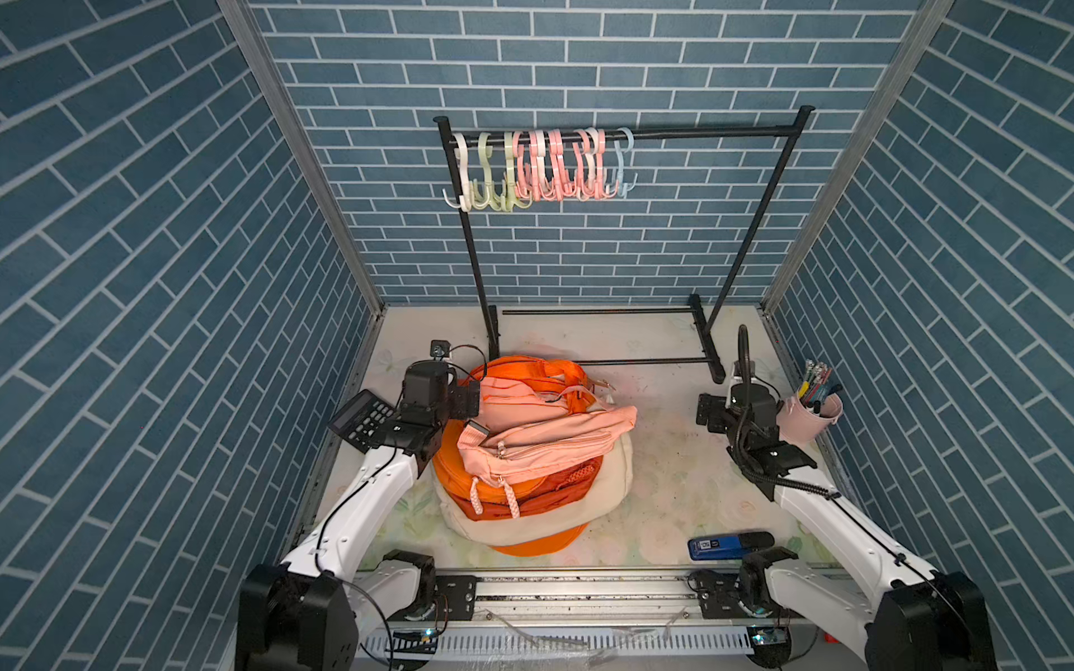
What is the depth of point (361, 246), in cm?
110.6
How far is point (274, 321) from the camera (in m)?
0.819
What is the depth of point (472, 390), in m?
0.777
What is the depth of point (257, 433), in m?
0.773
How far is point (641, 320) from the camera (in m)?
1.217
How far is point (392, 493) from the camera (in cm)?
52.6
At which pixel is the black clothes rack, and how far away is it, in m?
(703, 330), 1.144 m
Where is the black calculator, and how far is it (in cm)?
(362, 419), 96.4 cm
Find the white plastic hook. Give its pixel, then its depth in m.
(464, 203), 0.722 m
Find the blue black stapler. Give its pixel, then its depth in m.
(724, 544), 0.774 m
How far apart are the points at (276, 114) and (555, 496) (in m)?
0.919
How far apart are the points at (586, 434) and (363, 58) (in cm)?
81.9
